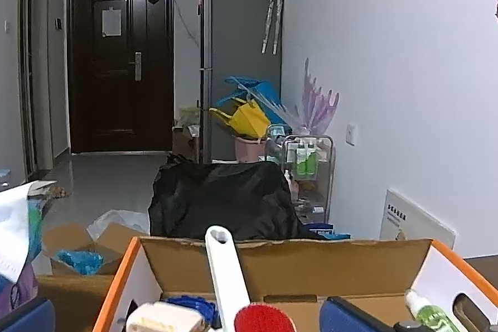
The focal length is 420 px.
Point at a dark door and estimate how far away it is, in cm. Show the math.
Location: (121, 60)
Endpoints: (68, 59), (173, 58)
Span in pixels = √((173 - 68)² + (59 - 58)²) = 105 px
Actual span ≈ 115.0 cm
Depth = focal length × actual span / span in pixels = 420 × 115.0 / 105 = 460.0 cm
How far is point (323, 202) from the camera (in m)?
1.95
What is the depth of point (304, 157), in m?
1.77
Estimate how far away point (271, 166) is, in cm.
144.8
